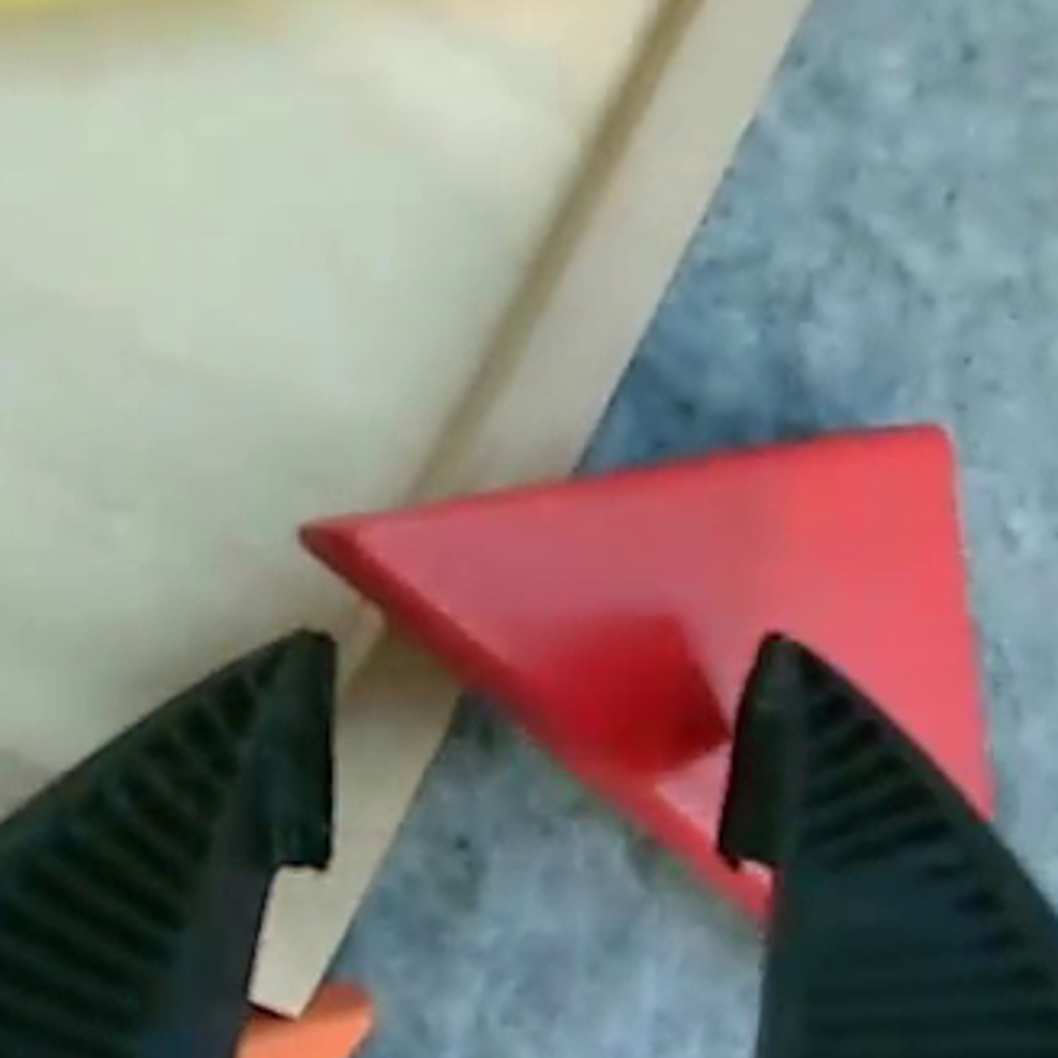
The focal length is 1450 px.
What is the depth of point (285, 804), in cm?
10.7
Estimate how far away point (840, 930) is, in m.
0.088
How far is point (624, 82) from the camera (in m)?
0.140
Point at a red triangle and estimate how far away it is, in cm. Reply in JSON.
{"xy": [720, 585], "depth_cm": 12.5}
